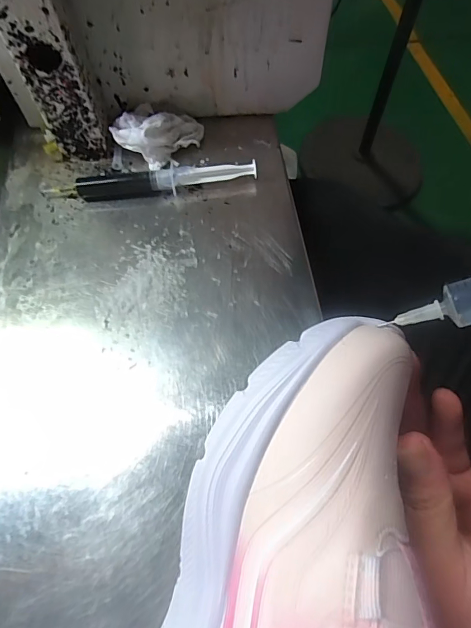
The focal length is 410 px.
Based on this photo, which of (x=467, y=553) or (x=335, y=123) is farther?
(x=335, y=123)

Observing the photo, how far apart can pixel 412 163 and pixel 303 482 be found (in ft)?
4.23

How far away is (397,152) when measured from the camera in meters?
1.17

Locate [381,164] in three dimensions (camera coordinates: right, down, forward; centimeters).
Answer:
(45.5, -46.9, 118.0)

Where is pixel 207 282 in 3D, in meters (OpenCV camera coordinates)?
(-0.020, -0.027, 0.311)

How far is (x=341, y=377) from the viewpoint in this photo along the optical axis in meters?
0.15

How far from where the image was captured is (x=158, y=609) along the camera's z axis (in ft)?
0.78

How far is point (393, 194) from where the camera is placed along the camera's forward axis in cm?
119.1

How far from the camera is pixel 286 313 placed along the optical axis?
30.0 cm

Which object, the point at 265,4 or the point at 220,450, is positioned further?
the point at 265,4

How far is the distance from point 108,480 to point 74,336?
0.308 ft

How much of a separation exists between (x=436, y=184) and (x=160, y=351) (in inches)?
47.85

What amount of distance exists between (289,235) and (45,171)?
214 millimetres

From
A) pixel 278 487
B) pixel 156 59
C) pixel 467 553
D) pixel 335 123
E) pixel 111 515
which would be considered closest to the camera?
pixel 278 487

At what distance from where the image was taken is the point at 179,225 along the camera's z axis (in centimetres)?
33.2

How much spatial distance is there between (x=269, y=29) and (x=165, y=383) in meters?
0.28

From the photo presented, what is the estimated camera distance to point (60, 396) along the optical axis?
0.28 meters

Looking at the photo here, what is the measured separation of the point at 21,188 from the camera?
346mm

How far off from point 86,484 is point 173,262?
0.490 feet

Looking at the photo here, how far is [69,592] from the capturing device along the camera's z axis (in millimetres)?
243

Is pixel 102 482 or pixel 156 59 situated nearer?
pixel 102 482

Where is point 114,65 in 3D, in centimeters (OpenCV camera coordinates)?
(-9.9, -20.5, 32.1)

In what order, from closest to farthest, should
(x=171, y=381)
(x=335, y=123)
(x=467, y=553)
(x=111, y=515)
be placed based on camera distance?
(x=467, y=553) → (x=111, y=515) → (x=171, y=381) → (x=335, y=123)
